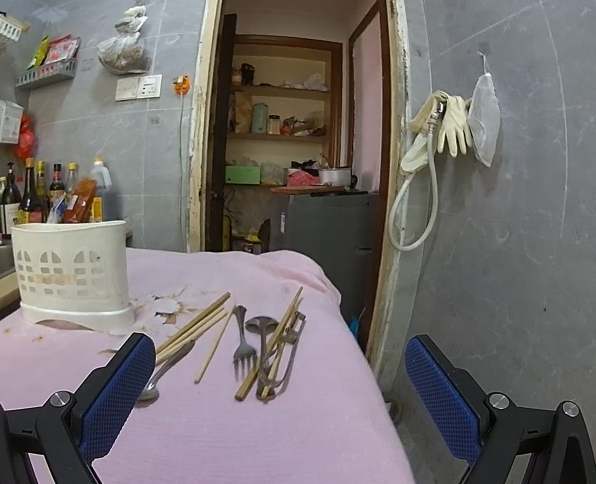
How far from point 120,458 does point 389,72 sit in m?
1.294

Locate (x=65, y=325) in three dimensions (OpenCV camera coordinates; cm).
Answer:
(-28.7, 10.3, 28.0)

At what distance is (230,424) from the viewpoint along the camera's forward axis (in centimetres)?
19.8

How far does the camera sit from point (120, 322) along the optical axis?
12.29 inches

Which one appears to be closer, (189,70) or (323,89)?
(189,70)

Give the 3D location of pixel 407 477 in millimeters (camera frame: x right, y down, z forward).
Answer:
(80, 163, 151)

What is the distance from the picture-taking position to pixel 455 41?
751mm

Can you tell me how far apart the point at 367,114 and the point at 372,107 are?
0.083 meters

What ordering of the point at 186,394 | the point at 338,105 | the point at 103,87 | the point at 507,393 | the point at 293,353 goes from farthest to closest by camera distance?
the point at 338,105, the point at 103,87, the point at 507,393, the point at 293,353, the point at 186,394

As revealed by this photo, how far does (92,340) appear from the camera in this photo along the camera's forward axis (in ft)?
0.890

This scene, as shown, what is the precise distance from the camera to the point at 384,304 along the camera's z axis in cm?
113.1

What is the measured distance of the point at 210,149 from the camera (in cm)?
102.6

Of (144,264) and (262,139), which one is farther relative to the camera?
(262,139)

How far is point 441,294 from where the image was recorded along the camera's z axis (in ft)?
3.068

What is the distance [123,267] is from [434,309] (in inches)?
38.20

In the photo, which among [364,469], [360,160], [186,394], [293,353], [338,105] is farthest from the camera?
[338,105]

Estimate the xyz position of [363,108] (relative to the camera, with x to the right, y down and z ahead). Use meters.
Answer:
(0.439, -0.868, 1.798)

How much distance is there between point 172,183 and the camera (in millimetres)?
922

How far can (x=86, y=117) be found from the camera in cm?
81.1

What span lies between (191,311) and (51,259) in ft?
0.678

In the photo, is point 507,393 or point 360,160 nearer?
point 507,393

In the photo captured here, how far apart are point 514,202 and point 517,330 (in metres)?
0.314

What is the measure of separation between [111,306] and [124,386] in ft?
0.953
